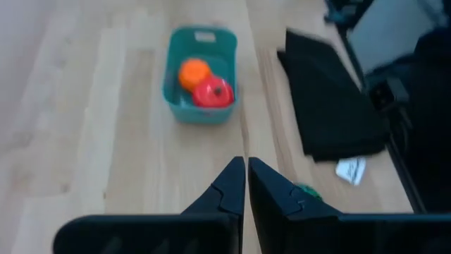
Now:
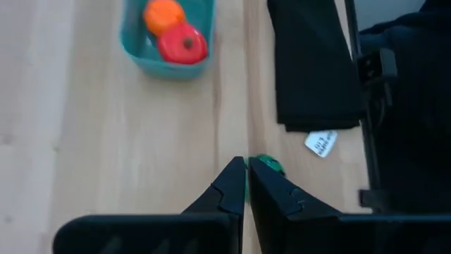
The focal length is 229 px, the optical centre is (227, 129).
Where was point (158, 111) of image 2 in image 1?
[193, 153]
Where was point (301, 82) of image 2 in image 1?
[320, 116]
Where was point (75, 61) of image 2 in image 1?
[123, 117]
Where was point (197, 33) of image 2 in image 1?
[224, 82]
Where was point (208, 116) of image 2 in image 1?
[239, 154]
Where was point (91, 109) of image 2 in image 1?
[136, 155]
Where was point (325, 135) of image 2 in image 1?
[354, 162]
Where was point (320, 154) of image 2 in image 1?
[353, 181]
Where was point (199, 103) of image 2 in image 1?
[230, 143]
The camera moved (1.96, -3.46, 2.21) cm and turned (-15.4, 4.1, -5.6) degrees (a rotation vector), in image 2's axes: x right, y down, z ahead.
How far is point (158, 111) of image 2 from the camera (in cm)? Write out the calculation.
Match in image 1: (193, 153)
Lens distortion: small
With the camera's turn undone = (193, 153) rotated by (15.4, -4.1, 5.6) degrees = (176, 87)
Parallax in y = 87 - 111 = -24 px
Pixels from centre = 87 - 129 = -42 px
Depth = (focal length * move down - pixels from centre * move ahead) / parallax = (229 * (-3.46) - (-42) * 2.21) / (-24) = (-792.34 - (-92.82)) / (-24) = -699.52 / (-24) = 29.1 cm
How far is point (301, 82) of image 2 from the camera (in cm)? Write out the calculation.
Match in image 1: (320, 116)
Lens distortion: small
With the camera's turn undone = (320, 116) rotated by (15.4, -4.1, 5.6) degrees = (309, 62)
Parallax in y = 62 - 82 = -20 px
Pixels from centre = 62 - 129 = -67 px
Depth = (focal length * move down - pixels from centre * move ahead) / parallax = (229 * (-3.46) - (-67) * 2.21) / (-20) = (-792.34 - (-148.07)) / (-20) = -644.27 / (-20) = 32.2 cm
